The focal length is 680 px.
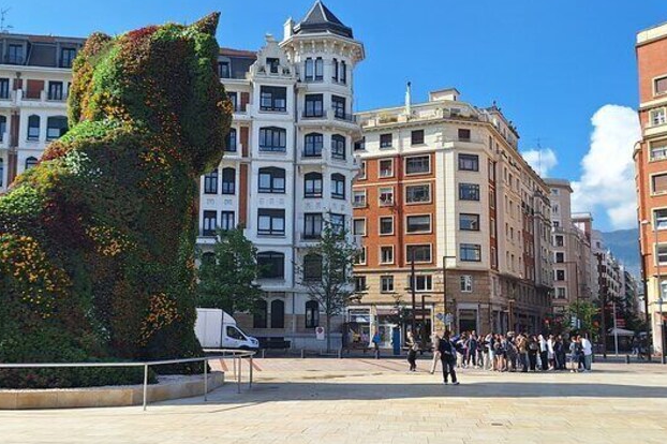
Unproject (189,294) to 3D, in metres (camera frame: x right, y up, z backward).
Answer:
(-3.70, -1.86, -17.35)

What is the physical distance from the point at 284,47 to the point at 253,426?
149 ft

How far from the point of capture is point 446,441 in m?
9.91

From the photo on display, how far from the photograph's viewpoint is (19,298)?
13.7 metres

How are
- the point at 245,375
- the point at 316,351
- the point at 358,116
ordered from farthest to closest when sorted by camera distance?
the point at 358,116
the point at 316,351
the point at 245,375

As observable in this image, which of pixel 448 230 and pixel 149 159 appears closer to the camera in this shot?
pixel 149 159

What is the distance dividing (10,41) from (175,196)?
134 ft

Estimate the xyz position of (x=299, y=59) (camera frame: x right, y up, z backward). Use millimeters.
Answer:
(-2593, 12389, -52143)

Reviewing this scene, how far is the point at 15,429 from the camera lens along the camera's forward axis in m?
10.3

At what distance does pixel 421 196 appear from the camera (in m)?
64.2

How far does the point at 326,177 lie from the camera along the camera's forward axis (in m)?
50.8

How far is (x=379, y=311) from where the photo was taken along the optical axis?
2451 inches

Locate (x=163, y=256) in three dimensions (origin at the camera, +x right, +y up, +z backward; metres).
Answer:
(-4.20, -0.86, -16.70)

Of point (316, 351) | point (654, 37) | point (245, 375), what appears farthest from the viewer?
point (654, 37)

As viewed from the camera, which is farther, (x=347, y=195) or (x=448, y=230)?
(x=448, y=230)

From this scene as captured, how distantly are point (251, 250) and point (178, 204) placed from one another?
26888 millimetres

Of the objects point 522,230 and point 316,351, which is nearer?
point 316,351

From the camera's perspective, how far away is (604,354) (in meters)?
45.3

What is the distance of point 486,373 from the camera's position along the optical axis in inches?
1056

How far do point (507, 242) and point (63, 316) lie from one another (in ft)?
200

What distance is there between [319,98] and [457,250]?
19656 mm

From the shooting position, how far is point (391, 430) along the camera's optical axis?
1087cm

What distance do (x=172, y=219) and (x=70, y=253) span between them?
2936 millimetres
